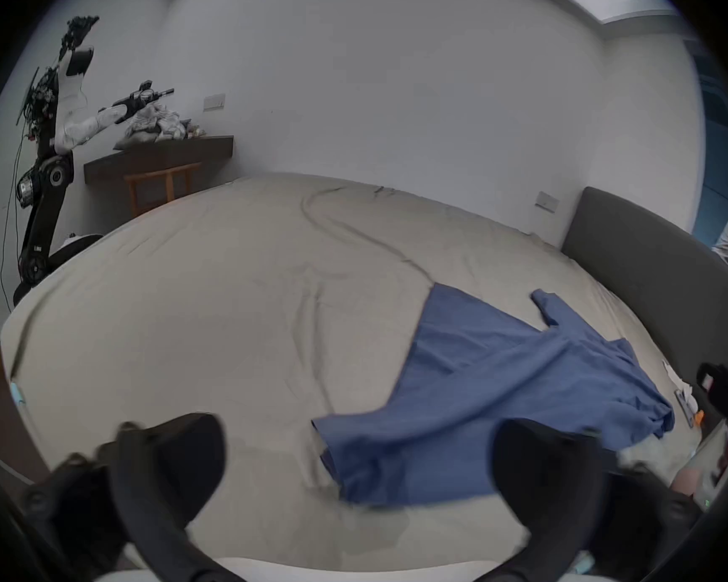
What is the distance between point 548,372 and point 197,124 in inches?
78.02

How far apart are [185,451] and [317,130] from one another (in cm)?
143.2

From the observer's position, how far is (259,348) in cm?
23.3

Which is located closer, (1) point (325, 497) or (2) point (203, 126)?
(1) point (325, 497)

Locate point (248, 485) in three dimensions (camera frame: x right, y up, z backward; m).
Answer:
(-0.084, -0.140, -0.121)

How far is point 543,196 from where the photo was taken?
1.154 metres

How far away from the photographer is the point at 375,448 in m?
0.166

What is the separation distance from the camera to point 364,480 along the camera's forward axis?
0.144 metres

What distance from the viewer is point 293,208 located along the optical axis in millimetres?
665

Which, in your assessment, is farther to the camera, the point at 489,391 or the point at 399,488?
the point at 489,391

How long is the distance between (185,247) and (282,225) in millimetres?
230

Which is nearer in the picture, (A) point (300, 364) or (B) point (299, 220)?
(A) point (300, 364)

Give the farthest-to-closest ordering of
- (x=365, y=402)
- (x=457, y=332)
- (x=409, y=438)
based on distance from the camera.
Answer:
1. (x=457, y=332)
2. (x=365, y=402)
3. (x=409, y=438)

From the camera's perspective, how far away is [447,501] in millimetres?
132

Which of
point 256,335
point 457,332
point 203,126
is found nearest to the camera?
point 256,335

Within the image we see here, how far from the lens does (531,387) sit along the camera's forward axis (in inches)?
9.56

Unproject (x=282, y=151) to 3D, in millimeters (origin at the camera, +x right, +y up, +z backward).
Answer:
(-466, 810, -1185)

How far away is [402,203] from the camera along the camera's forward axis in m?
0.989

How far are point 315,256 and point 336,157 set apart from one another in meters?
1.027

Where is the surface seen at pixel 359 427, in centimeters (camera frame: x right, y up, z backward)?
(-0.3, -11.3, -17.7)

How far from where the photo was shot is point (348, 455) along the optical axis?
158mm

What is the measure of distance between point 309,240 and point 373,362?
0.319m

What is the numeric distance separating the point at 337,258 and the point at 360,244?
0.310ft
